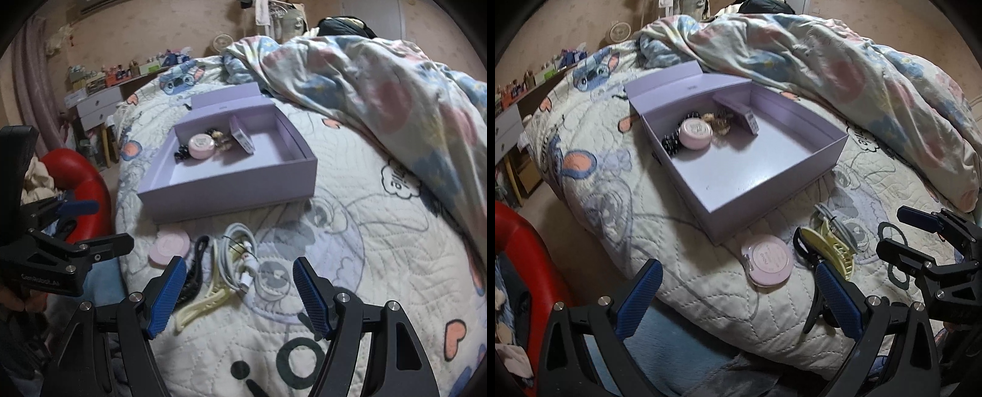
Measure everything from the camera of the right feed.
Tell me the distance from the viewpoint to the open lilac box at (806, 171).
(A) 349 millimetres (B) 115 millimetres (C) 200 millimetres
C
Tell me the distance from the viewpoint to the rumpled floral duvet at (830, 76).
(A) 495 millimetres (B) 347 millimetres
B
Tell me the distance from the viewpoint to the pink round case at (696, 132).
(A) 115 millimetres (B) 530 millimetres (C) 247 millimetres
C
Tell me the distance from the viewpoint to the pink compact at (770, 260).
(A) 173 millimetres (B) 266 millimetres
A
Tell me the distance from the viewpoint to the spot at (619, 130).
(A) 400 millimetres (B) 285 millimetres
B
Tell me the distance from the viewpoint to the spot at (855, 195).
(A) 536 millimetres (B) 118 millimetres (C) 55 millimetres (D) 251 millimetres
D
